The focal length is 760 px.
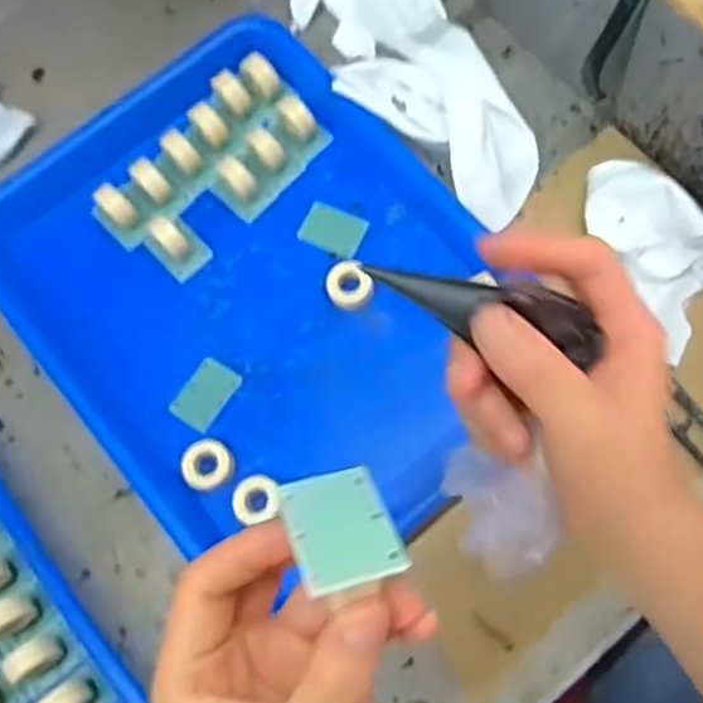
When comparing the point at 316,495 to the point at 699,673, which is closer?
the point at 316,495

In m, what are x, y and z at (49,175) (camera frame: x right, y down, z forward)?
(-0.192, -0.112, 0.526)

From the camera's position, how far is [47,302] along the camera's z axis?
19.18 inches

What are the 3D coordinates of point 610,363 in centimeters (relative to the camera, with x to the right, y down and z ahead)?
(9.0, 0.4, 25.4)

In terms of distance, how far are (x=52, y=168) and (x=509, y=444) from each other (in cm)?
39.1

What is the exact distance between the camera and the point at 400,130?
0.489 meters

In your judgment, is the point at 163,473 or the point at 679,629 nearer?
the point at 679,629

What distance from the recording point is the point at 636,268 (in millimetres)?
452

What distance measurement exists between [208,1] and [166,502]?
14.49 inches

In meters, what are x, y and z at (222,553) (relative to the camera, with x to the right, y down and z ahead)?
(-0.039, 0.062, 0.235)

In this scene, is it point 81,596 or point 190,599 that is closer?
point 190,599

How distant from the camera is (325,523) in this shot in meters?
0.207

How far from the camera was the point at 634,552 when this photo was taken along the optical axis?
0.951 ft

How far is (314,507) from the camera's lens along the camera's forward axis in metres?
0.211

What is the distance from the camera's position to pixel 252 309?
1.603ft

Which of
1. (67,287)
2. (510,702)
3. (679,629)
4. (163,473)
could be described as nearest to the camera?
(679,629)

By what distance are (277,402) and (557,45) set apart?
0.295 m

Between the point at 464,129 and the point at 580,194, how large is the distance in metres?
0.084

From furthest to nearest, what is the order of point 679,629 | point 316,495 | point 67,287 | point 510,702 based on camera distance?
point 67,287 > point 510,702 > point 679,629 > point 316,495

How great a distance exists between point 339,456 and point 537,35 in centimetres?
31.1

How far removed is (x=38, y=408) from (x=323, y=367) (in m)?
0.177

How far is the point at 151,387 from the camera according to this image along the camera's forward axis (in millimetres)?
472

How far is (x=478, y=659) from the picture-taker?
404 mm
